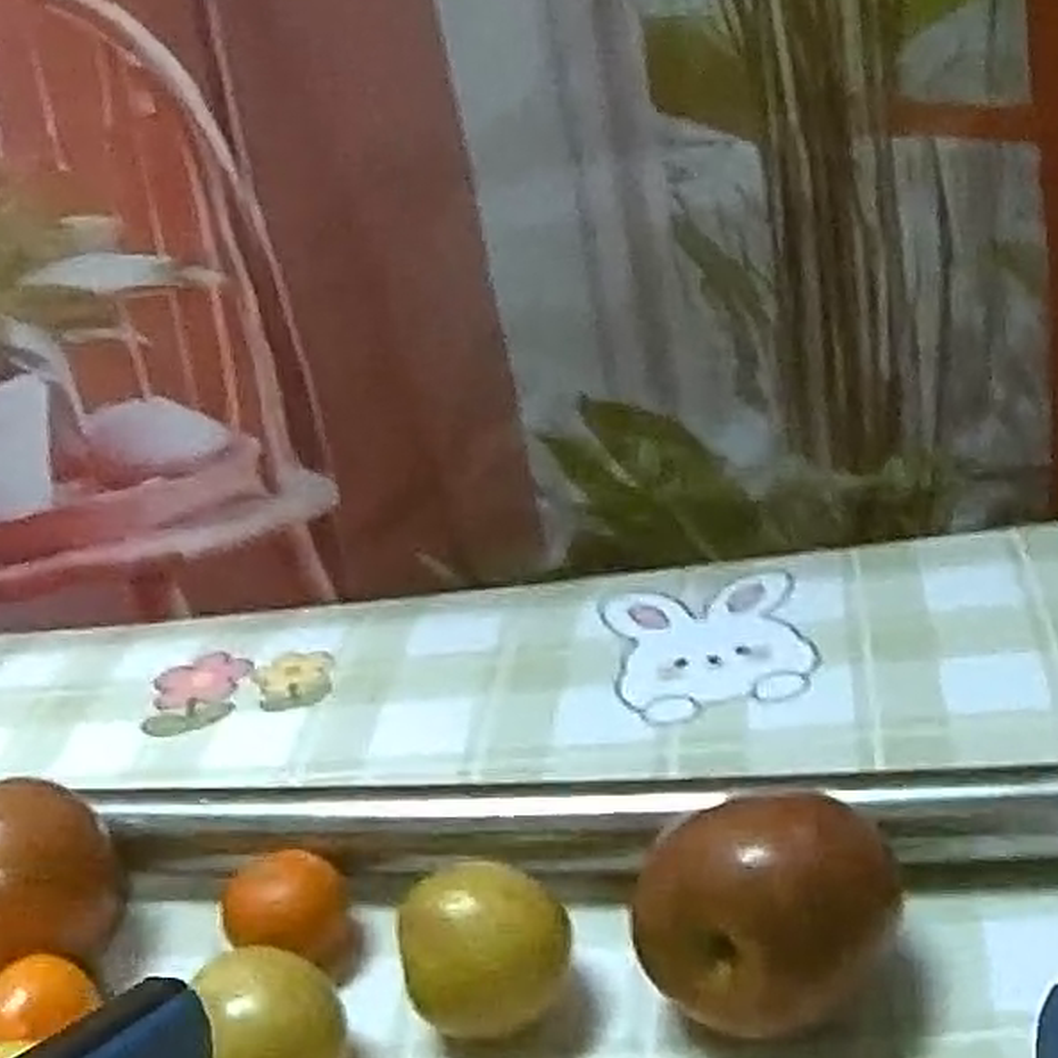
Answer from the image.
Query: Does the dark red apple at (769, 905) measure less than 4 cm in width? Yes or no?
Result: no
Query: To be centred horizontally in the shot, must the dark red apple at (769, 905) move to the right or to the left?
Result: left
